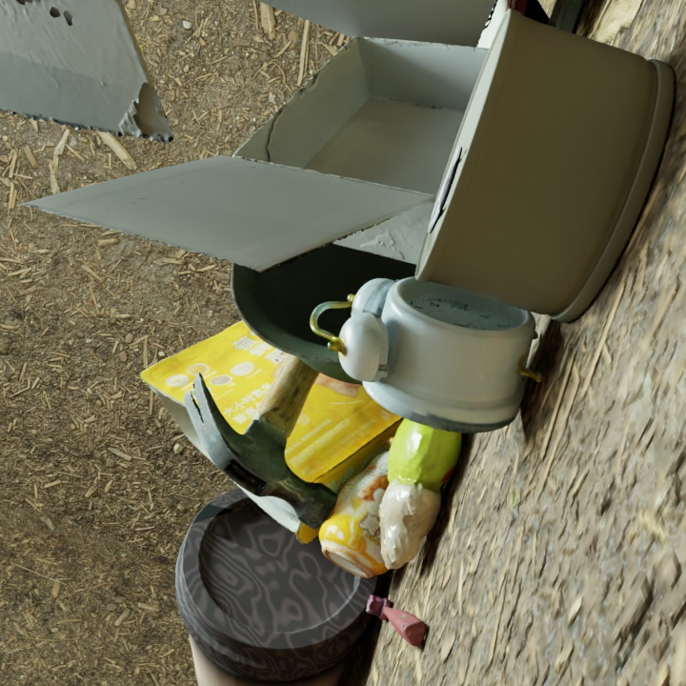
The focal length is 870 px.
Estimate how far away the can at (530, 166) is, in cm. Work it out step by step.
Edge pixels: (596, 41), (505, 302)
Physical size: about 12.9 cm
Size in pixels = sqrt((596 - 505)^2 + (302 - 41)^2) = 276 px
Distance = focal length * physical size / size in pixels = 870 * 12.9 / 276 = 40.7 cm
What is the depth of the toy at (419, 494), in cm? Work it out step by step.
Edge pixels: (431, 427), (394, 569)
Physical size: about 9.8 cm
Size in pixels = sqrt((431 - 394)^2 + (569 - 427)^2) = 147 px
Distance = focal length * physical size / size in pixels = 870 * 9.8 / 147 = 58.0 cm
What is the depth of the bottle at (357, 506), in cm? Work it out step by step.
Edge pixels: (375, 456), (374, 577)
Physical size: about 9.6 cm
Size in pixels = sqrt((375 - 374)^2 + (577 - 456)^2) = 121 px
Distance = focal length * physical size / size in pixels = 870 * 9.6 / 121 = 69.0 cm
